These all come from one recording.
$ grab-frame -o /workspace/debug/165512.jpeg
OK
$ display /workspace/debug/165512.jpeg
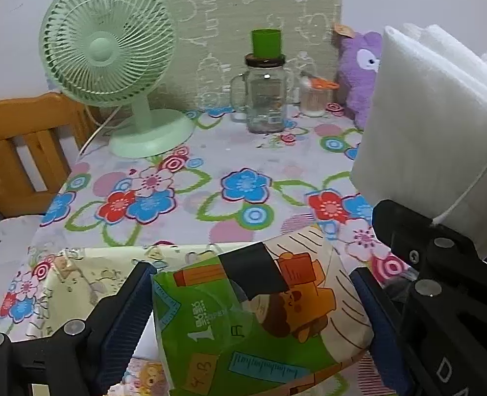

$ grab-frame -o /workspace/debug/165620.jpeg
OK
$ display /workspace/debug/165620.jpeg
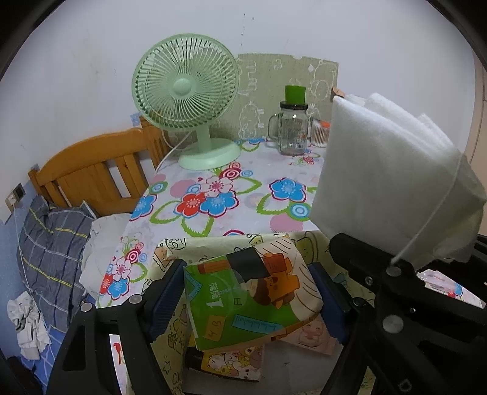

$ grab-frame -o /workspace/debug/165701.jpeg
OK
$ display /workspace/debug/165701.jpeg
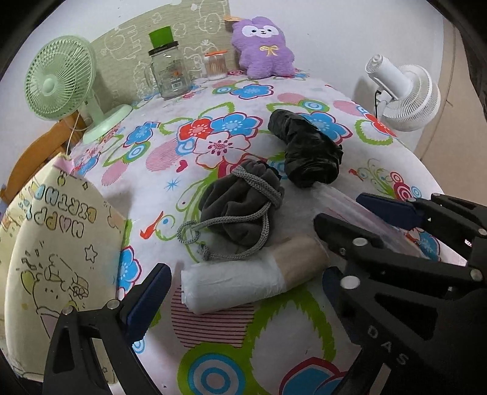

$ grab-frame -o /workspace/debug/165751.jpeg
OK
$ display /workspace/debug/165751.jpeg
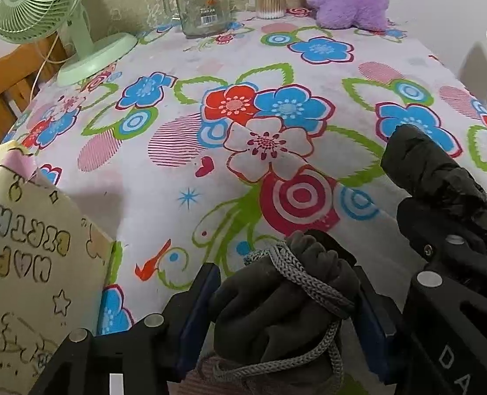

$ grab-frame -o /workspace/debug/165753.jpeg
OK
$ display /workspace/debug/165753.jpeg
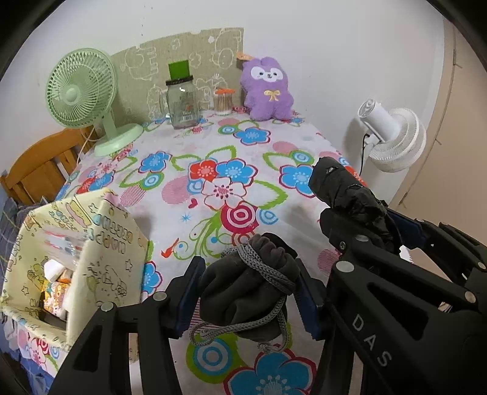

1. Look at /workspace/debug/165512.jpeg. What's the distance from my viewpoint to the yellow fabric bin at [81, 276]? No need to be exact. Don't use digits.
twenty-three centimetres
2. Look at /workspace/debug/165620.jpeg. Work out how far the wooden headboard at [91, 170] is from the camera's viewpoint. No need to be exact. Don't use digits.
fifty-six centimetres
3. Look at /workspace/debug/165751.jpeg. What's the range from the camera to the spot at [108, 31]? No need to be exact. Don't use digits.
forty-six centimetres
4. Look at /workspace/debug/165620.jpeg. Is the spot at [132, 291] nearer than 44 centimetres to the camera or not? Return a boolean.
true
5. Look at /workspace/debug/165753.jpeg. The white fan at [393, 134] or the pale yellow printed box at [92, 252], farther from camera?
the white fan
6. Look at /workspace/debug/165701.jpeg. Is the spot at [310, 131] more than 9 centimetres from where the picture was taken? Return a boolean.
true
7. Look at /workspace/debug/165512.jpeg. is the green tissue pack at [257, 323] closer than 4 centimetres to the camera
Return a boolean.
false
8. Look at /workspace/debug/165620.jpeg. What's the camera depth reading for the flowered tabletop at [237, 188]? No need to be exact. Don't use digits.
thirty-eight centimetres
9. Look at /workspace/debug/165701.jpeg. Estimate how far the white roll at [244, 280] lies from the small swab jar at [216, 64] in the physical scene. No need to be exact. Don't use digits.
fifty centimetres
